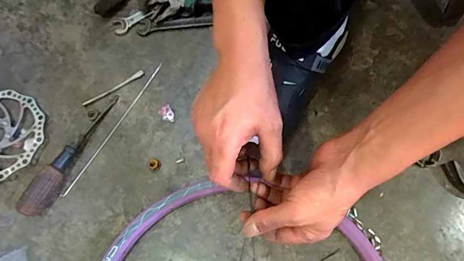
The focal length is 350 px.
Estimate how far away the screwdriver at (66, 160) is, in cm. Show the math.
Opposite edges: (117, 96), (24, 215)
Physical span parallel to the image plane ~ 22.4 cm
Apparent span = sqrt((117 - 24)**2 + (215 - 96)**2) = 151 px
Distance from the camera = focal length * physical span / apparent span = 350 * 22.4 / 151 = 51.9 cm
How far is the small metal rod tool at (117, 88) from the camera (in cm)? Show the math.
Opposite edges: (83, 106), (144, 71)
Physical span parallel to the image plane ~ 10.9 cm
Apparent span = sqrt((144 - 83)**2 + (106 - 71)**2) = 70 px
Distance from the camera = focal length * physical span / apparent span = 350 * 10.9 / 70 = 54.5 cm
